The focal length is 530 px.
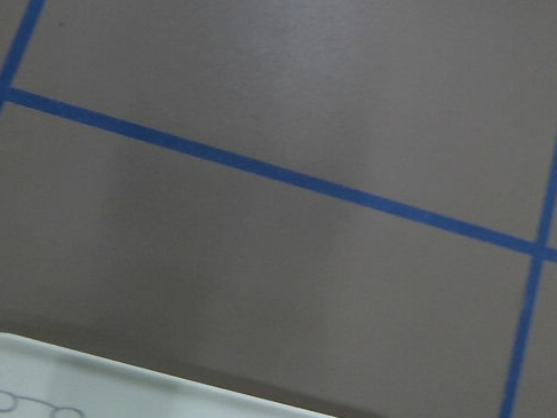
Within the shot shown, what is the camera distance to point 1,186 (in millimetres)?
352

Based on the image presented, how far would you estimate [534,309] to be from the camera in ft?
1.376

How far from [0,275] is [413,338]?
0.294 meters

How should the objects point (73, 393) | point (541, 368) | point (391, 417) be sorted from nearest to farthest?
1. point (73, 393)
2. point (391, 417)
3. point (541, 368)

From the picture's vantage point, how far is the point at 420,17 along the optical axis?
42.0 cm

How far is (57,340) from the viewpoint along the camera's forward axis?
1.150ft

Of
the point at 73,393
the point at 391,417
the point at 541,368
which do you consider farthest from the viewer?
the point at 541,368

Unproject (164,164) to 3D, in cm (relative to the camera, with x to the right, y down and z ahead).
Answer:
(-8.1, -3.2, 37.3)

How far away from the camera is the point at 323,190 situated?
393 millimetres

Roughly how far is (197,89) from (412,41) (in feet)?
0.573

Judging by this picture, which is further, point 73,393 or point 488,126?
point 488,126

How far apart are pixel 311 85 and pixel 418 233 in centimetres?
13.9

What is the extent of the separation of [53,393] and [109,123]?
0.184m

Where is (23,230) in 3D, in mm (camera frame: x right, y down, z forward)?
(-170, 14, 352)

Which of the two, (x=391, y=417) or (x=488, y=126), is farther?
(x=488, y=126)

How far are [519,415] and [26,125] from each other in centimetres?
42.2

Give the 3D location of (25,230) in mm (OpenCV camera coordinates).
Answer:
(-169, 14, 353)

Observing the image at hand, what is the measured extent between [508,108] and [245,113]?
0.708ft

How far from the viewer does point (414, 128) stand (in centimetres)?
41.2

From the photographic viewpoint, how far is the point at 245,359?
1.227 feet

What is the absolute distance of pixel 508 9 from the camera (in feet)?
1.431

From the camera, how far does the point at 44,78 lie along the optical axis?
36.2 cm

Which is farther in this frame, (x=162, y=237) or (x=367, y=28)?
(x=367, y=28)
